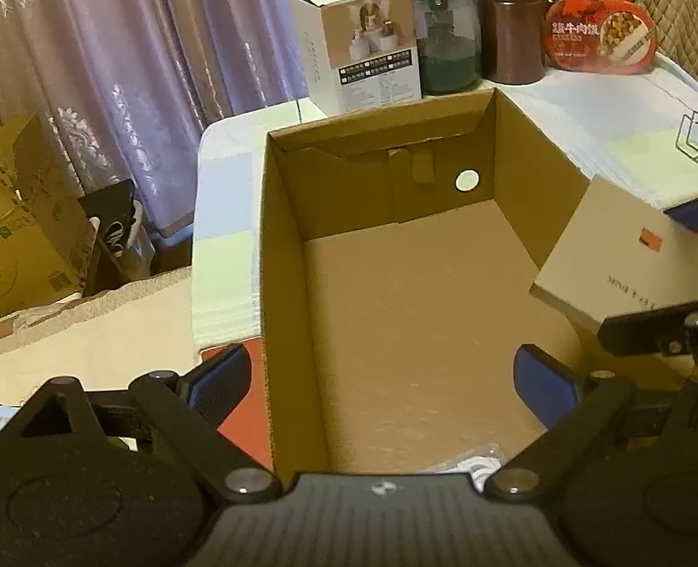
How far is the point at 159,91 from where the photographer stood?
1355mm

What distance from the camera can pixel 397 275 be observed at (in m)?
0.406

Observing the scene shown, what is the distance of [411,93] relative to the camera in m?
0.604

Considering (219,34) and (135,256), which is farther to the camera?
(135,256)

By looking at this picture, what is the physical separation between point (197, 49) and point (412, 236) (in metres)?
1.166

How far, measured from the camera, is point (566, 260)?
187 millimetres

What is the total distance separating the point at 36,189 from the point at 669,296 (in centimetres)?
110.0

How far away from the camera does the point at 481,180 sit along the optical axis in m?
0.433

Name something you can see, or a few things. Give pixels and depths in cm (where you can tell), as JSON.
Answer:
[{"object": "carton", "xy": [359, 40], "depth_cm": 51.8}, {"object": "open cardboard box", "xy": [414, 291], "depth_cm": 39.1}, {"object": "canister", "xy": [511, 22], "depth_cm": 55.9}, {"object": "clear floss-pick case", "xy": [478, 465]}, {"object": "food tub", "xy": [600, 37], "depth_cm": 58.2}, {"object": "table", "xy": [628, 126], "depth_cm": 50.9}]

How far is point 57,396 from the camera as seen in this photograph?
82mm

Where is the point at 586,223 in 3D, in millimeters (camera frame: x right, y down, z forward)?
(113, -27, 197)

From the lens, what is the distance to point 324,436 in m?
0.304

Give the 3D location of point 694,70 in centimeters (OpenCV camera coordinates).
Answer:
(74.4, -44.6, 69.8)

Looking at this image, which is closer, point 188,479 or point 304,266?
point 188,479

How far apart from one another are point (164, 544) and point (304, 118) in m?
0.653

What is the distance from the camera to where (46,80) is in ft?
3.857

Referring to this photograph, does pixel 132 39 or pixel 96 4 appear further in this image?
pixel 132 39

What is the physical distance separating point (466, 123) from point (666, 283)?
0.827 ft
